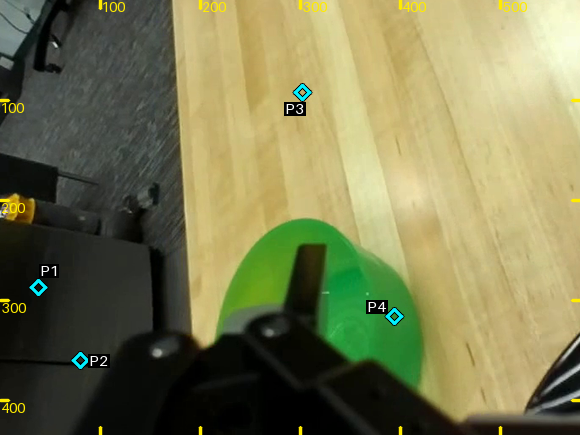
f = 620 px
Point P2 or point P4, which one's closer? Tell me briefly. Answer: It's point P4.
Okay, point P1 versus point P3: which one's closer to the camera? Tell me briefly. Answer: That's point P3.
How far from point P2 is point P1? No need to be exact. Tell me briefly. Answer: They're about 0.3 m apart.
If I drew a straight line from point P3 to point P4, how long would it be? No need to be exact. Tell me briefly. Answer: The distance is about 0.2 m.
